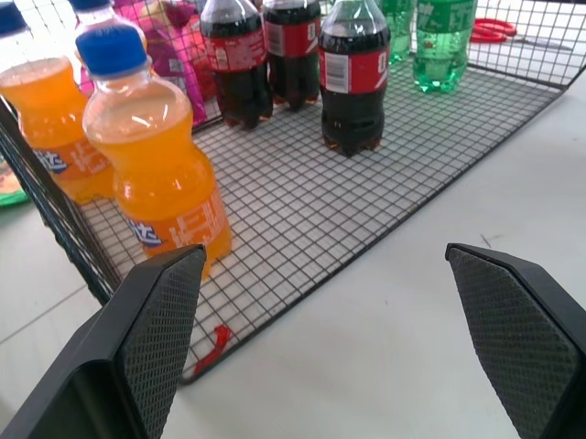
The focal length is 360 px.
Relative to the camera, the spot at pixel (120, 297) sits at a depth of 7.1 centimeters.
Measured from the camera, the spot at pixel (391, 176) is 32.3 centimeters away.
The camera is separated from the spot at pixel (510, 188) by 29.5 centimeters.
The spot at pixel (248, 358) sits 21.1 centimeters from the camera.
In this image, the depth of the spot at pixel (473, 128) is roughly 36.7 centimeters.
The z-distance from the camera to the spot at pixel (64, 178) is 31.0 centimeters.
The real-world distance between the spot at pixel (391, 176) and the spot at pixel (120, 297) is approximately 28.5 centimeters.
